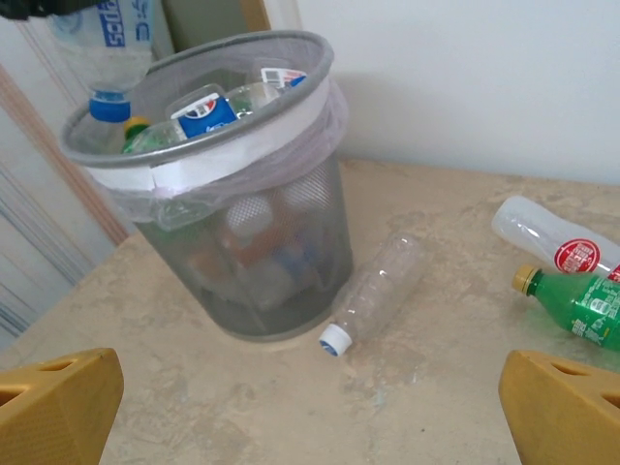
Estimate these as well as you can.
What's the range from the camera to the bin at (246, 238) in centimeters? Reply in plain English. The z-distance from the camera to the bin at (246, 238) is 33.9 cm.
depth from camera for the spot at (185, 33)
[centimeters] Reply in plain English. The depth of the spot at (185, 33) is 250.5 cm.
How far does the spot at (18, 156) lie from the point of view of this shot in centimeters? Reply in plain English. The spot at (18, 156) lies at roughly 59.9 cm from the camera.
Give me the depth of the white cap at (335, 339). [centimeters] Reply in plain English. The white cap at (335, 339) has a depth from the camera of 39.7 cm.
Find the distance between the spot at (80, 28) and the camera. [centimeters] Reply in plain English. The spot at (80, 28) appears at a camera distance of 27.4 cm.
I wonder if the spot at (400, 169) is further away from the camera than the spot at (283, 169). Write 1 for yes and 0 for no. 1
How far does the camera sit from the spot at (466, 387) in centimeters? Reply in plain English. The distance from the camera to the spot at (466, 387) comes out to 37.2 cm.
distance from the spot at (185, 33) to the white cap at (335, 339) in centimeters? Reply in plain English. Measured point to point, the spot at (185, 33) and the white cap at (335, 339) are 267.3 cm apart.
